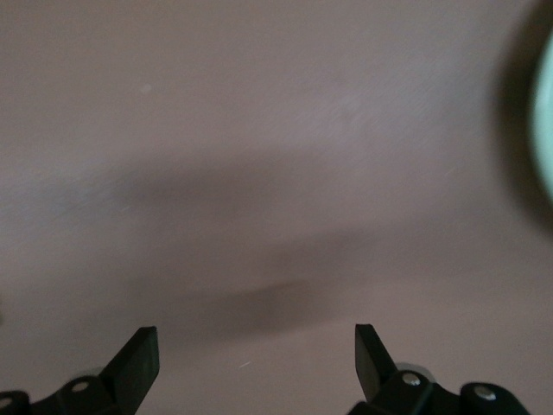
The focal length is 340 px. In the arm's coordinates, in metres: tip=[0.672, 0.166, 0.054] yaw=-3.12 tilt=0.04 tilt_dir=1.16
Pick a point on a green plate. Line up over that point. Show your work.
Green plate: pixel (540, 153)
Going straight down, the gripper lands at: (262, 286)
Gap right in the picture ≈ 0.160 m
Gap up in the picture ≈ 0.086 m
Picture right, in the arm's axes = (cos(yaw), sin(yaw)) = (cos(-3.12), sin(-3.12)) = (-1.000, -0.022)
Picture up, in the arm's axes = (-sin(yaw), cos(yaw)) = (0.022, -1.000)
Move = gap right · picture right + gap up · picture up = 0.160 · (-1.000, -0.022) + 0.086 · (0.022, -1.000) = (-0.158, -0.090) m
Goal = tip + move = (0.672, 0.166) + (-0.158, -0.090) = (0.514, 0.076) m
Length of the move = √((-0.158)² + (-0.090)²) = 0.182 m
Already lined up (within 0.02 m)? 0.182 ≥ 0.02, so no
